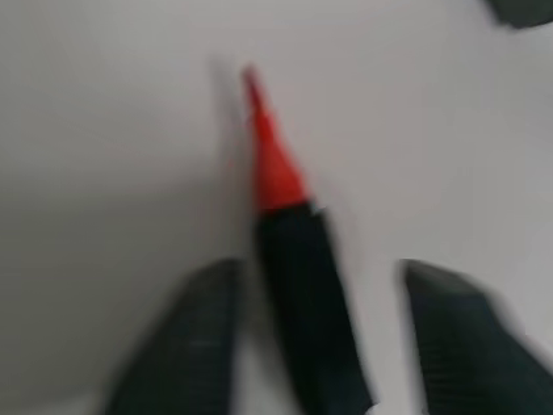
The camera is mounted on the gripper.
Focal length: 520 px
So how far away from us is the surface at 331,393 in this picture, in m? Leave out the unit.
0.098
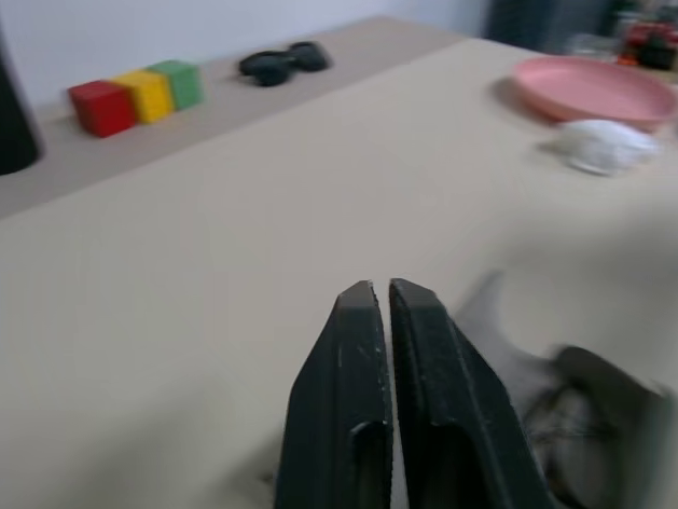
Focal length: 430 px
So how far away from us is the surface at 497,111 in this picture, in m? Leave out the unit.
0.483
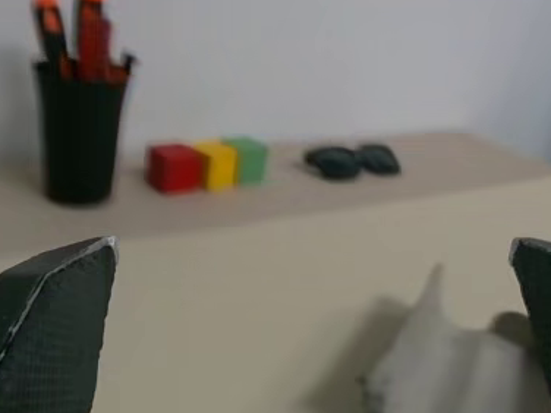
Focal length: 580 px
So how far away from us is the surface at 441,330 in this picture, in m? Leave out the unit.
0.406
